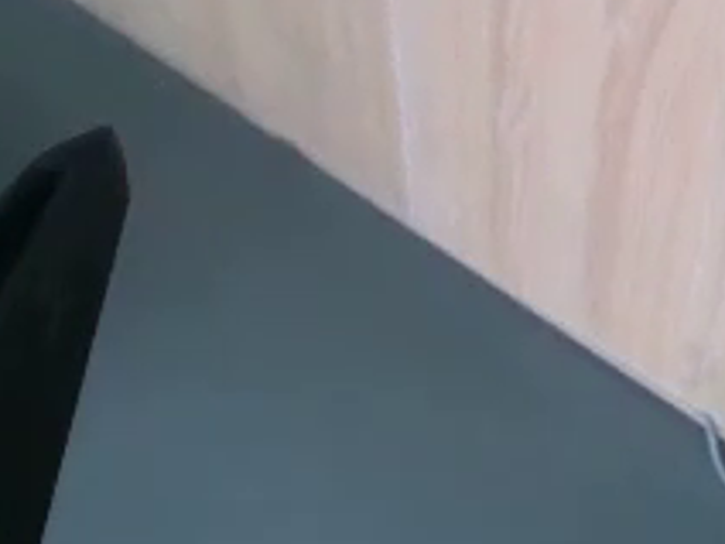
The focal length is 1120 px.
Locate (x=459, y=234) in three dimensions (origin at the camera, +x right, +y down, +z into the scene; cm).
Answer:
(9.7, -3.6, 104.2)

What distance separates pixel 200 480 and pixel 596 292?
391mm

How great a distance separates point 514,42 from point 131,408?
1.690 ft

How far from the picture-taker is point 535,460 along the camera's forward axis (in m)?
1.006

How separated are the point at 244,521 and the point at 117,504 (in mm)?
117

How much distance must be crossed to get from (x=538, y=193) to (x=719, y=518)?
0.325 metres

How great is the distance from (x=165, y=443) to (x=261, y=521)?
0.395 feet

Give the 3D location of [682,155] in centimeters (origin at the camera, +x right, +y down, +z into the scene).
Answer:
(22.5, -8.1, 76.6)

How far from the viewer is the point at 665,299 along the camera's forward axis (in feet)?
2.916

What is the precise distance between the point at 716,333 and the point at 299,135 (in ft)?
1.552

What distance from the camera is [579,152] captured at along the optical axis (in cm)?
84.3

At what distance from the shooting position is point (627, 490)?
38.74 inches

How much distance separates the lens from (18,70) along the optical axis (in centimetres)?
132.3

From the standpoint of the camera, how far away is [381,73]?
0.961m

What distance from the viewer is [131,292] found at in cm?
114.5

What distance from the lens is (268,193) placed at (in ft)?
3.887

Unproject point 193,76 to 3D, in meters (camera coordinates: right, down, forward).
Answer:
(-0.177, -0.215, 1.238)

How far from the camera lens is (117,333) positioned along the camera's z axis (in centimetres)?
112.5
